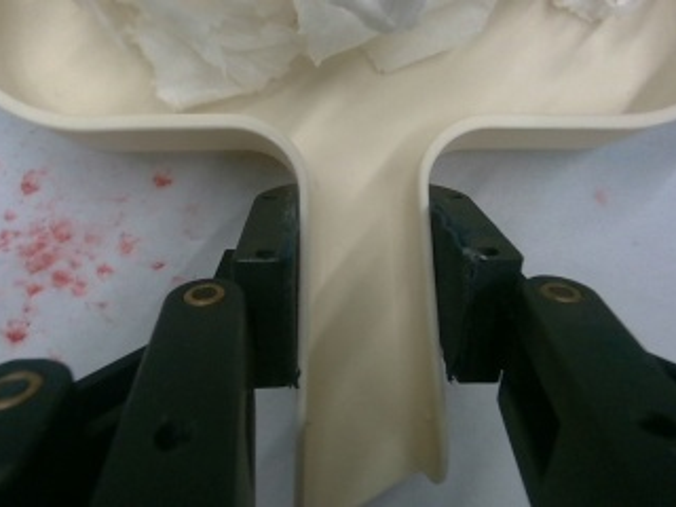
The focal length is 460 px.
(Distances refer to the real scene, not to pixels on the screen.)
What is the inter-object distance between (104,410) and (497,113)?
102 millimetres

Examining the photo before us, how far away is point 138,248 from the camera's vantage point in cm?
11.2

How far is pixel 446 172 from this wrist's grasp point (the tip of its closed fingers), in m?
0.027

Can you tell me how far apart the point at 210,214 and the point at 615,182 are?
105 mm

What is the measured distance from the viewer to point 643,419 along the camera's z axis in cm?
5.1

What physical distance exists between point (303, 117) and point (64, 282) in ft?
0.231

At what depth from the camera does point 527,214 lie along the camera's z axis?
0.118 meters

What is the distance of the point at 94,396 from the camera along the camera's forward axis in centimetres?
6.4

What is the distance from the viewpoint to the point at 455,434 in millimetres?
108

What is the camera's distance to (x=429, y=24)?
11.2cm

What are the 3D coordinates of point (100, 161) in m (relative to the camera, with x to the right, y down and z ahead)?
(-0.059, -0.023, 0.114)

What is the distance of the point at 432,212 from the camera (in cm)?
9.3

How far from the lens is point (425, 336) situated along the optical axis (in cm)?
9.5

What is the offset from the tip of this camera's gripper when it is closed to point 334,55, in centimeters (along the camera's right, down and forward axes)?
(-0.5, -4.4, 0.6)

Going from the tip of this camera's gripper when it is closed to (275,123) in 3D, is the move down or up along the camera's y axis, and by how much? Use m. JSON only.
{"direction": "up", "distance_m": 0.027}

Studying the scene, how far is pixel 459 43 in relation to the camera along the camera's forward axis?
0.379 feet

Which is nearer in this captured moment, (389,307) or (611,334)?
(611,334)

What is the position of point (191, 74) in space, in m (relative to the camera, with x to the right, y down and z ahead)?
(-0.035, -0.042, 0.108)

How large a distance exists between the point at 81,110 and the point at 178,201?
0.098 feet

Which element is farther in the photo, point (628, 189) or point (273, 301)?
point (628, 189)

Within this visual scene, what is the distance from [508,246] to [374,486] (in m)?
0.061

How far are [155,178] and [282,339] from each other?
0.203 ft

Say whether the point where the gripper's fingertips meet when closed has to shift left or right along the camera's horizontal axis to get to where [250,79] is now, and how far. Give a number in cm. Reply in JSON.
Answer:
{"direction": "left", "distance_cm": 2.5}

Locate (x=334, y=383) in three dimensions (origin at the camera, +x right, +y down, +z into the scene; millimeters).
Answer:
(-1, 28, 100)

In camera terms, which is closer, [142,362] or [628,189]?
[142,362]
